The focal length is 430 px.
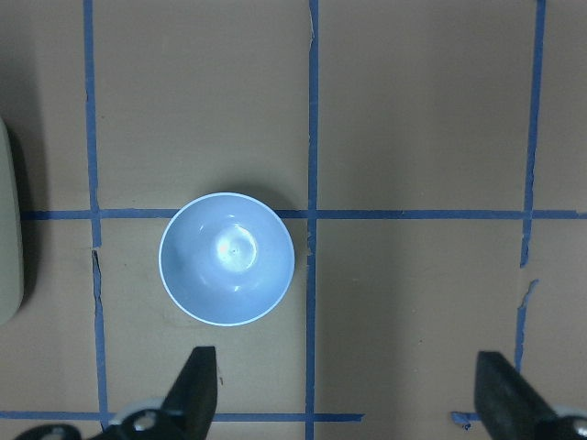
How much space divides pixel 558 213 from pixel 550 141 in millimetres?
79

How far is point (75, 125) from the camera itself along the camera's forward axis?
0.461 metres

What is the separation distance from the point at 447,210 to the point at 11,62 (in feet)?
1.632

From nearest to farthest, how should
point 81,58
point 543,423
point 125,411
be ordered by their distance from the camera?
1. point 543,423
2. point 81,58
3. point 125,411

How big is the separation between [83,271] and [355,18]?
0.406m

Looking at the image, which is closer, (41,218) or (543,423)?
(543,423)

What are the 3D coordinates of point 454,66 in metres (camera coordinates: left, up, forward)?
(-0.169, 0.165, 0.452)

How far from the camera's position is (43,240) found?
475mm

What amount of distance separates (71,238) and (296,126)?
11.06 inches

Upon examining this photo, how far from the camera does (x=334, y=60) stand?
17.80 inches

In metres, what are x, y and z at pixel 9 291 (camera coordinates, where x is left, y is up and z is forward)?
(0.304, -0.075, 0.451)

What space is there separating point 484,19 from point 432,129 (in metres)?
0.125

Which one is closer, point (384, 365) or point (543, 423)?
point (543, 423)

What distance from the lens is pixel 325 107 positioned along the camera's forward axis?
0.458 m

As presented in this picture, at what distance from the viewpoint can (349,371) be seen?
1.611ft

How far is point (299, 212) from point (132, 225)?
187mm

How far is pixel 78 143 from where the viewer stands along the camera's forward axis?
46.3 cm

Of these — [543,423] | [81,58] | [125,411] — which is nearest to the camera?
[543,423]

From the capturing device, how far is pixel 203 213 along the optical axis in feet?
1.446

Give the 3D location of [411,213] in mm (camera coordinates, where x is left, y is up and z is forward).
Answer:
(-128, 10, 470)

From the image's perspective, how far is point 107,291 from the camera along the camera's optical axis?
48.2cm

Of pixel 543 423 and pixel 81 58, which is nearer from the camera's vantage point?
pixel 543 423

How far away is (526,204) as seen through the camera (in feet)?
1.532
